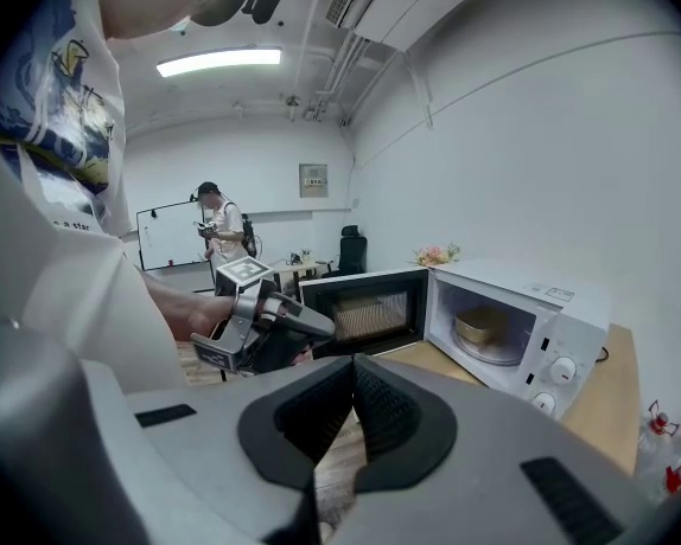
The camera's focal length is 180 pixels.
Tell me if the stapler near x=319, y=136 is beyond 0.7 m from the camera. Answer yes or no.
I can't answer that: there isn't a stapler in the photo.
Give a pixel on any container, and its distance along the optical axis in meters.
x=485, y=322, 0.4 m
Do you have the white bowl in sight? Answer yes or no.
No
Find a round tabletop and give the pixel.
I can't find the round tabletop in this picture.
